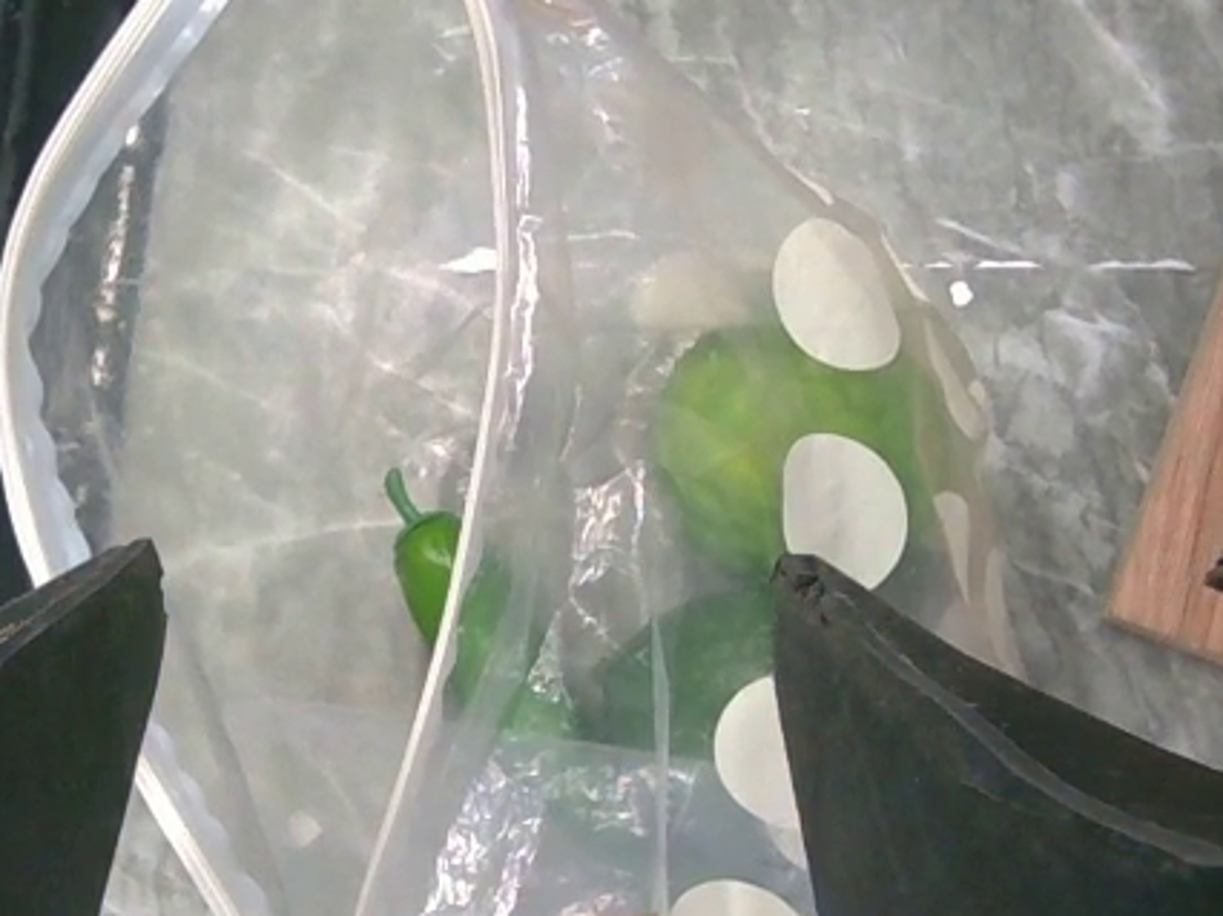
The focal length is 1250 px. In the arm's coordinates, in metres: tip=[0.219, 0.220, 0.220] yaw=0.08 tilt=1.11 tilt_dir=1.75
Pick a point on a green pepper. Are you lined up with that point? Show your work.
Green pepper: at (538, 713)
Going straight down, the gripper lands at: (497, 602)
Error right in the image ≈ 0.003 m
Error up in the image ≈ -0.015 m
Image right, in the arm's axes = (cos(yaw), sin(yaw)) = (cos(0.08), sin(0.08)) = (0.997, 0.080)
Image up, in the arm's axes = (-sin(yaw), cos(yaw)) = (-0.080, 0.997)
Move = error right × image right + error up × image up = 0.003 × (0.997, 0.080) + (-0.015) × (-0.080, 0.997) = (0.004, -0.015) m
Goal = tip + move = (0.219, 0.220) + (0.004, -0.015) = (0.223, 0.205) m
Distance to move = √(0.004² + (-0.015)²) = 0.016 m
Lined up (within 0.02 m)? 0.016 < 0.02, so yes
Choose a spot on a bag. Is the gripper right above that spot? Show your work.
Bag: at (417, 259)
Going straight down, the gripper lands at: (497, 602)
Error right in the image ≈ -0.064 m
Error up in the image ≈ 0.125 m
Image right, in the arm's axes = (cos(yaw), sin(yaw)) = (cos(0.08), sin(0.08)) = (0.997, 0.080)
Image up, in the arm's axes = (-sin(yaw), cos(yaw)) = (-0.080, 0.997)
Move = error right × image right + error up × image up = -0.064 × (0.997, 0.080) + 0.125 × (-0.080, 0.997) = (-0.074, 0.120) m
Goal = tip + move = (0.219, 0.220) + (-0.074, 0.120) = (0.145, 0.340) m
Distance to move = √((-0.074)² + 0.120²) = 0.141 m
Lined up (within 0.02 m)? 0.141 ≥ 0.02, so no
